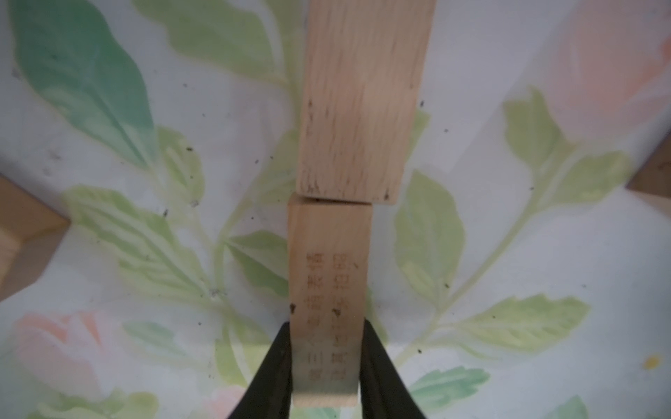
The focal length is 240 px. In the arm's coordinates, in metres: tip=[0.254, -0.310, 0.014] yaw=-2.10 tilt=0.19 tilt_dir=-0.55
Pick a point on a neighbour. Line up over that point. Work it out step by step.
Neighbour: pixel (359, 102)
Going straight down, the gripper lands at: (328, 335)
Offset right in the image ≈ 0.008 m
Offset up in the image ≈ 0.081 m
Image right, in the arm's axes = (cos(yaw), sin(yaw)) = (cos(-2.10), sin(-2.10)) = (-0.505, -0.863)
Image up, in the arm's axes = (-sin(yaw), cos(yaw)) = (0.863, -0.505)
Move = offset right × image right + offset up × image up = 0.008 × (-0.505, -0.863) + 0.081 × (0.863, -0.505) = (0.066, -0.048) m
Target = tip + move = (0.254, -0.310) + (0.066, -0.048) = (0.320, -0.358) m
Length of the move = √(0.066² + (-0.048)²) = 0.082 m
Already lined up (within 0.02 m)? 0.082 ≥ 0.02, so no
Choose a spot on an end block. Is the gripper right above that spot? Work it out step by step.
End block: pixel (329, 276)
Going straight down, the gripper lands at: (328, 335)
Offset right in the image ≈ 0.000 m
Offset up in the image ≈ 0.034 m
Image right, in the arm's axes = (cos(yaw), sin(yaw)) = (cos(-2.10), sin(-2.10)) = (-0.505, -0.863)
Image up, in the arm's axes = (-sin(yaw), cos(yaw)) = (0.863, -0.505)
Move = offset right × image right + offset up × image up = 0.000 × (-0.505, -0.863) + 0.034 × (0.863, -0.505) = (0.029, -0.017) m
Target = tip + move = (0.254, -0.310) + (0.029, -0.017) = (0.283, -0.327) m
Length of the move = √(0.029² + (-0.017)²) = 0.034 m
Lined up (within 0.02 m)? 0.034 ≥ 0.02, so no
